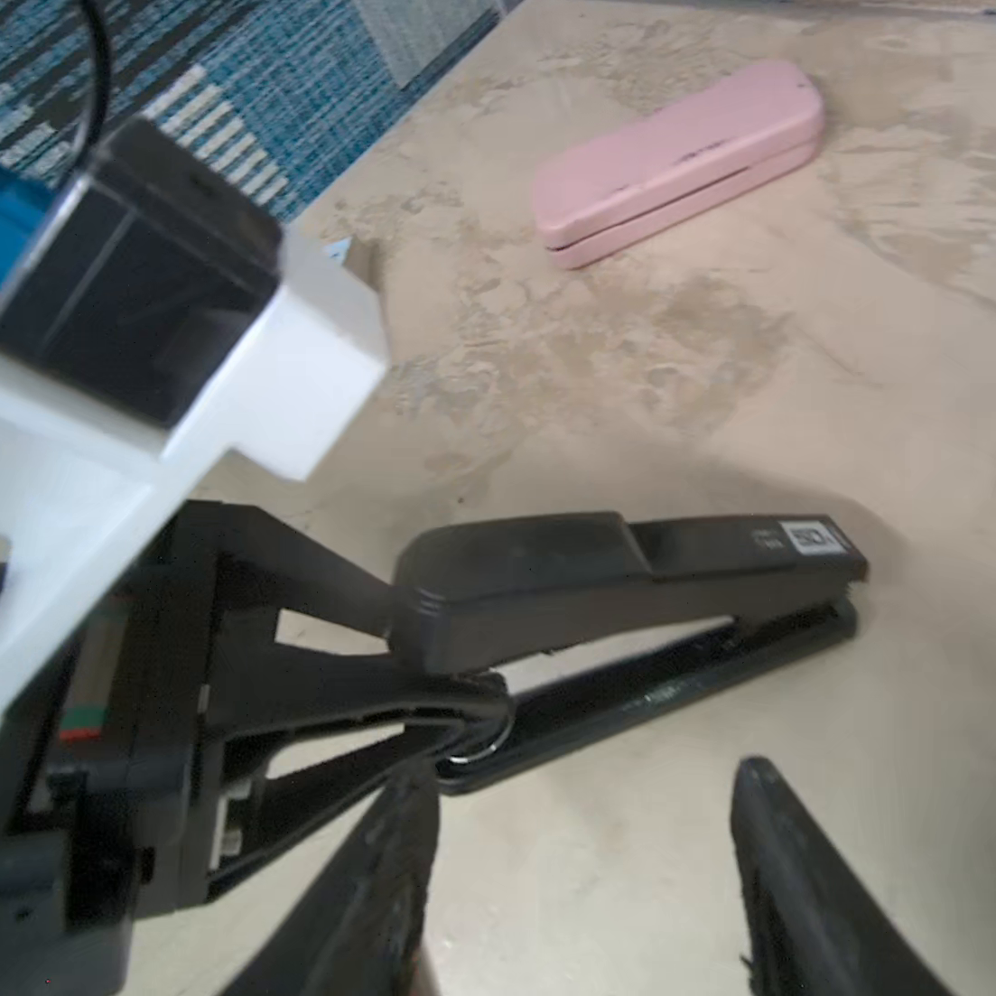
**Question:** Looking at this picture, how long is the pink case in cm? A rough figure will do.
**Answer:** 16 cm

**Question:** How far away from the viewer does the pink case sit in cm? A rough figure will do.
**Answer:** 33 cm

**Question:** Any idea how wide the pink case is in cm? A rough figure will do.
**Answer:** 6 cm

